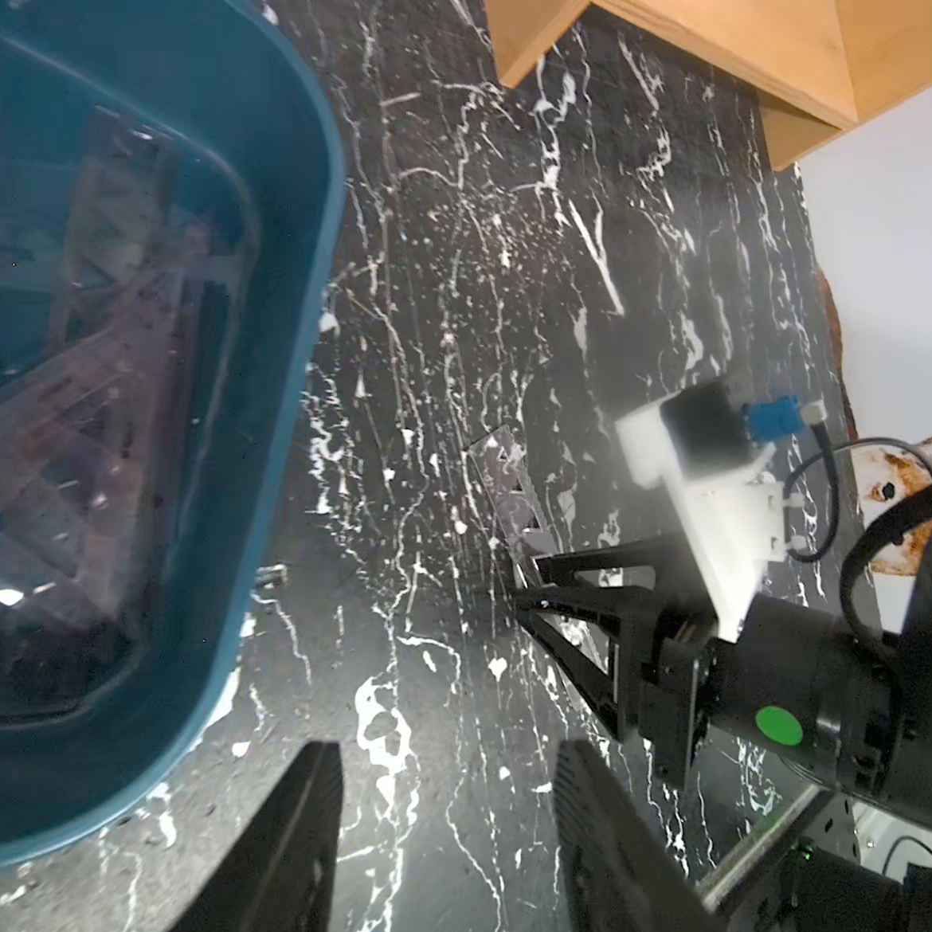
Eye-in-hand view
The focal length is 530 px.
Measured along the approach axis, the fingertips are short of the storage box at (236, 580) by 65 mm.
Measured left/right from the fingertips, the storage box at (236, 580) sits 64 mm to the left.
